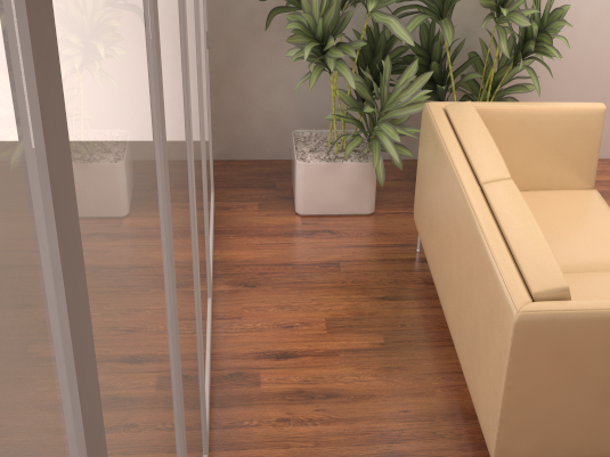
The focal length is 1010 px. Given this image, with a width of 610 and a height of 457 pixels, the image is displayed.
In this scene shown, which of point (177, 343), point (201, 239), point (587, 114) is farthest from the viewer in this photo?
point (587, 114)

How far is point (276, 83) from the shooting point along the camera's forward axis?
5.74 m

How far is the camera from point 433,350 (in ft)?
14.1

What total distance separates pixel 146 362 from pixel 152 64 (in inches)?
21.3

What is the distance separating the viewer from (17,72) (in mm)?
686

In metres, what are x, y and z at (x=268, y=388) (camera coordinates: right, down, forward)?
(-0.15, 0.65, 4.06)

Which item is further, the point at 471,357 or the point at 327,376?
the point at 327,376

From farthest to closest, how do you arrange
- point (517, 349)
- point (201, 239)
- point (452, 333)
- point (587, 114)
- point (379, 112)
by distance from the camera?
1. point (379, 112)
2. point (587, 114)
3. point (452, 333)
4. point (201, 239)
5. point (517, 349)

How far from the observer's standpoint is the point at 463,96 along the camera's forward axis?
17.8 feet

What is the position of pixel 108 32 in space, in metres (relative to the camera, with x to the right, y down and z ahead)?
(-0.22, -0.22, 1.18)

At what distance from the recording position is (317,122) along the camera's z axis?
5.86m

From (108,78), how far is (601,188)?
495cm

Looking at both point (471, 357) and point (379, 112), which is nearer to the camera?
point (471, 357)

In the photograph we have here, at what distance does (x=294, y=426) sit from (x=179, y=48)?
5.78 ft

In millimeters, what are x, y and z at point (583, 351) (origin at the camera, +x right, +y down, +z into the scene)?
(906, 400, 3210)

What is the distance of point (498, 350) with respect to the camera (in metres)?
3.31

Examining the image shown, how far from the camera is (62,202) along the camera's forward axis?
0.79 metres

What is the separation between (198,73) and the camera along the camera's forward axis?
152 inches

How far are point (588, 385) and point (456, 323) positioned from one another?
2.60ft

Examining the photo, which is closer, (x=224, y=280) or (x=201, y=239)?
(x=201, y=239)

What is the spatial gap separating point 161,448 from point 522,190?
3.38 metres

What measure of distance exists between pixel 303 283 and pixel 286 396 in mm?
861

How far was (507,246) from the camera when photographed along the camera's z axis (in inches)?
139
